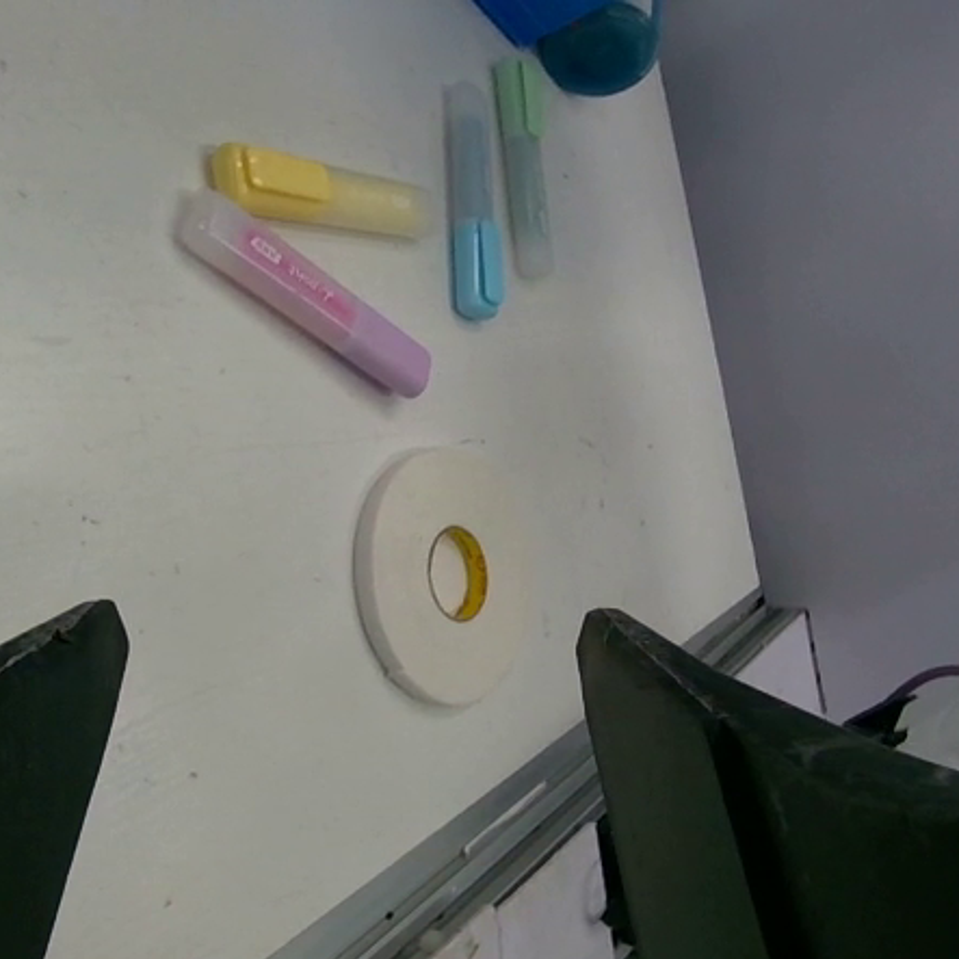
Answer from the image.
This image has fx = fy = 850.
The remaining forward travel before the fingers are even with the white tape roll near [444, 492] is 16.4 centimetres.
Compared with the fingertips, the pink highlighter near [217, 232] sits off to the side by 5.0 centimetres left.
The along-axis distance from the fingertips to the pink highlighter near [217, 232] works out to 17.7 centimetres.
Seen from the wrist camera, the white tape roll is offset from the fingertips by 3.3 centimetres right.
The arm's lateral step to align the jaws with the yellow highlighter near [276, 185] is 3.2 centimetres left.
